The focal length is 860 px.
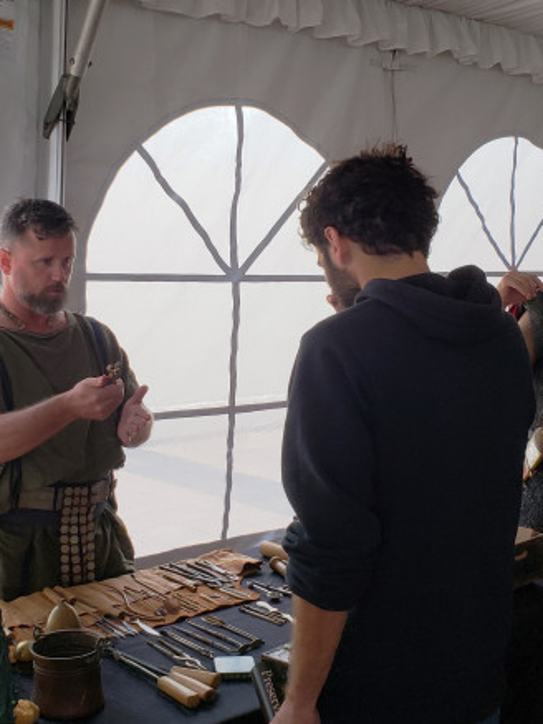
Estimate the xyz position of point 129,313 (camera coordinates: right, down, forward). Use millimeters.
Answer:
(-550, -188, 3300)

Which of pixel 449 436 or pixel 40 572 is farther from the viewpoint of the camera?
pixel 40 572

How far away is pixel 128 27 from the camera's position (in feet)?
9.95

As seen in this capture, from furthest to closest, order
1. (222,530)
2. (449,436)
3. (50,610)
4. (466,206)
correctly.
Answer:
1. (466,206)
2. (222,530)
3. (50,610)
4. (449,436)

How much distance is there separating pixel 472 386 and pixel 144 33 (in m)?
2.30

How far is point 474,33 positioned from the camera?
4036 millimetres

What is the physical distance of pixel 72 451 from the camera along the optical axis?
2.16 meters

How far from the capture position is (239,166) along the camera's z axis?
3507mm

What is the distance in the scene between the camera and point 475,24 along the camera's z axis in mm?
4036

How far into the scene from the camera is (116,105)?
3.05 metres

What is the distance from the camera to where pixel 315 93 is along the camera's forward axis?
12.0 ft

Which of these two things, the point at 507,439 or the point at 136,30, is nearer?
the point at 507,439

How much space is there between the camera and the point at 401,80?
12.9 feet

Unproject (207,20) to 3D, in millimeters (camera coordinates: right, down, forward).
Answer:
(-246, -1324, 3238)

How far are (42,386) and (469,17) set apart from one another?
2.91 meters

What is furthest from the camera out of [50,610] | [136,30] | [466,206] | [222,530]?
[466,206]

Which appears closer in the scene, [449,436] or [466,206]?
[449,436]

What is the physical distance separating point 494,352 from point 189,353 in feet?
7.30

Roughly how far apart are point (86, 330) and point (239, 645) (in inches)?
40.0

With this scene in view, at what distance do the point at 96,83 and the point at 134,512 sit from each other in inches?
67.2

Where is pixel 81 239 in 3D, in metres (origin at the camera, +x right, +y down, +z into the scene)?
(-0.68, -0.44, 3.02)

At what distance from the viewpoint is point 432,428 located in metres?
1.28

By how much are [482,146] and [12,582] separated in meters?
3.27
